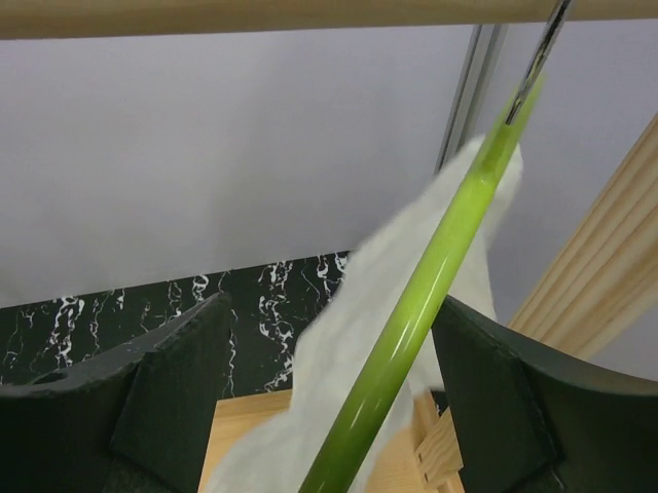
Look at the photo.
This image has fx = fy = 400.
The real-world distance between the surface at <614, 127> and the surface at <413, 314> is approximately 35.6 cm.
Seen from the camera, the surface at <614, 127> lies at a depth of 36.4 cm.
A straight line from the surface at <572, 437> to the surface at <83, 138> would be 56.8 cm long.
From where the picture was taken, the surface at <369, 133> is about 58.1 cm away.
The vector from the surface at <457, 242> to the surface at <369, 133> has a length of 47.7 cm.
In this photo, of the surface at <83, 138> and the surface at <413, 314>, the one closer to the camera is the surface at <413, 314>.
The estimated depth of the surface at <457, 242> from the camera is 13.5 cm.
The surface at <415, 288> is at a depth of 13.4 cm.
